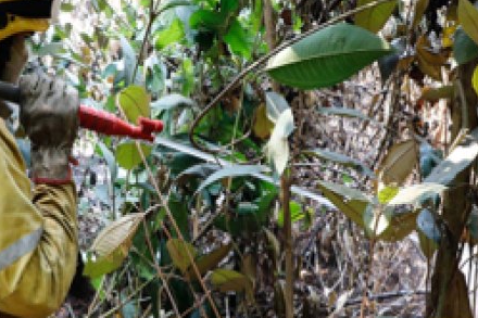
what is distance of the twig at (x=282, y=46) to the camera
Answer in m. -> The twig at (x=282, y=46) sits about 1.45m away.
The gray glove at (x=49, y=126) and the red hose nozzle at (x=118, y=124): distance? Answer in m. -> Around 0.15m, point to point.
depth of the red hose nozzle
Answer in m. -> Roughly 1.64m.
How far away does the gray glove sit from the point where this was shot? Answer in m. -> Maybe 1.55m.
